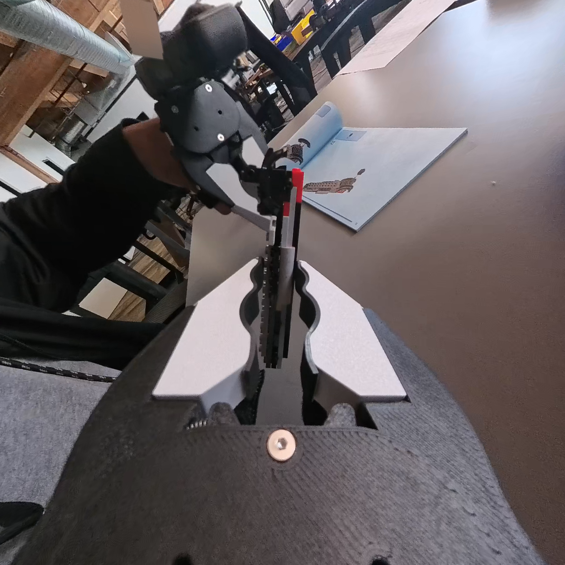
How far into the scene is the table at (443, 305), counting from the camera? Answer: about 14.2 cm
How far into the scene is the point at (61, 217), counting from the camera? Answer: about 30.1 cm
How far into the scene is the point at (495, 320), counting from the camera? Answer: about 12.3 cm
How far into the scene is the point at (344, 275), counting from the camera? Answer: about 20.2 cm
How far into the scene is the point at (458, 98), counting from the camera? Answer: about 23.6 cm
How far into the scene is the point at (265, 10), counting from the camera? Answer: about 469.1 cm
